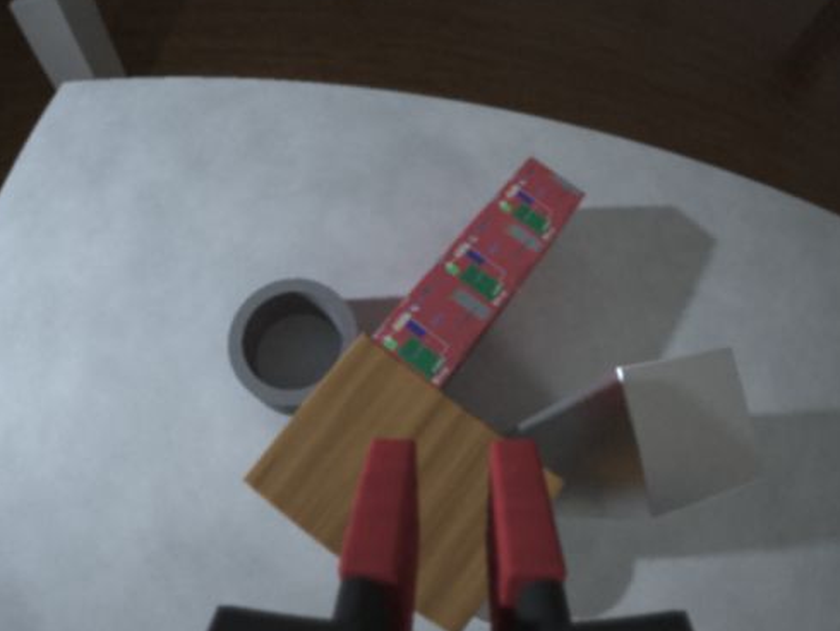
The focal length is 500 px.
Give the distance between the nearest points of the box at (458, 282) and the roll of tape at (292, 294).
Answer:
~0.5 centimeters
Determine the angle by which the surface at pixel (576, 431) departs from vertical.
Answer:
~0°
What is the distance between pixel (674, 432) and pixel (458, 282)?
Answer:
~18.6 centimeters
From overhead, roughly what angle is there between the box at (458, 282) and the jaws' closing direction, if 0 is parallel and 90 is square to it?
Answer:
~55°
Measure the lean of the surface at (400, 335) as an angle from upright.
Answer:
~90°
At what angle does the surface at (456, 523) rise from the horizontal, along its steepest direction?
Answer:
~0°
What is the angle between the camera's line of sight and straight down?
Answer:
~21°
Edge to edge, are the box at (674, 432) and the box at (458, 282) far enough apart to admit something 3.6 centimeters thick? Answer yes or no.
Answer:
Yes
